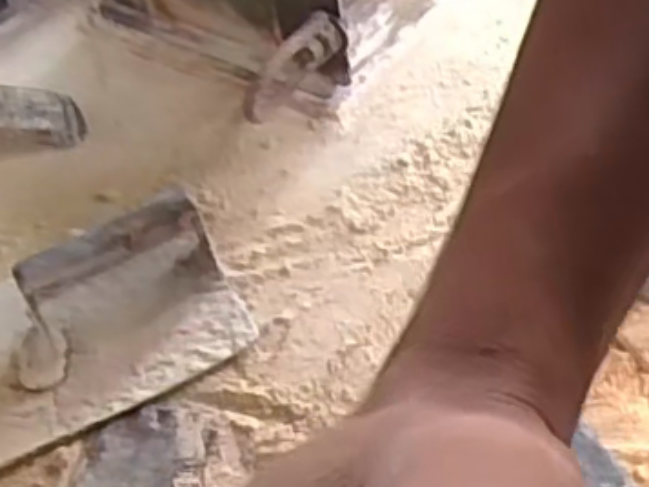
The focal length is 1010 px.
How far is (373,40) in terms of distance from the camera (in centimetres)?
74.2

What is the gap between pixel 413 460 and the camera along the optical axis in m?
0.141

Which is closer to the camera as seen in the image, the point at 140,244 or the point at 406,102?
the point at 140,244

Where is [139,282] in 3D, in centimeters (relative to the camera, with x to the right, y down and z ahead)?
(-11.2, 2.3, 63.5)

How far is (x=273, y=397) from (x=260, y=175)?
184 mm

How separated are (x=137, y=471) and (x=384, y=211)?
0.735 feet

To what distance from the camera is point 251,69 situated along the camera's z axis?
0.741 meters

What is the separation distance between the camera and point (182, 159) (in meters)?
0.720

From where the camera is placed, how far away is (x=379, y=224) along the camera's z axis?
0.657 metres

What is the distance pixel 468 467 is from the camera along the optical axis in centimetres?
13.7

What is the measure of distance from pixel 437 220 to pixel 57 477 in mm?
268

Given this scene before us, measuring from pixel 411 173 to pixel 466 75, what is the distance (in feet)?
0.362

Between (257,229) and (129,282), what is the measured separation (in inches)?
3.42

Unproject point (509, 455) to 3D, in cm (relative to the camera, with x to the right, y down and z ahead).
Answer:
(2.6, 3.0, 14.1)

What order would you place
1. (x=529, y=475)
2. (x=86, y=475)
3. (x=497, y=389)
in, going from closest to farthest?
(x=529, y=475), (x=497, y=389), (x=86, y=475)

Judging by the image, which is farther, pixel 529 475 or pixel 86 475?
pixel 86 475

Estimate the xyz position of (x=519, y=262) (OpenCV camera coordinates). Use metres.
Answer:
(0.039, 0.004, 0.202)

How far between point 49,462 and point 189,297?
0.398 ft

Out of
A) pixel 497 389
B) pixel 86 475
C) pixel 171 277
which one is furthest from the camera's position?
pixel 171 277

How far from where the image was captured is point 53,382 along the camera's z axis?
0.598m

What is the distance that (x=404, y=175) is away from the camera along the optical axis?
68.1 centimetres

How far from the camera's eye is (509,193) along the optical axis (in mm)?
213

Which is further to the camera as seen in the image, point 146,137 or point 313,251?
point 146,137
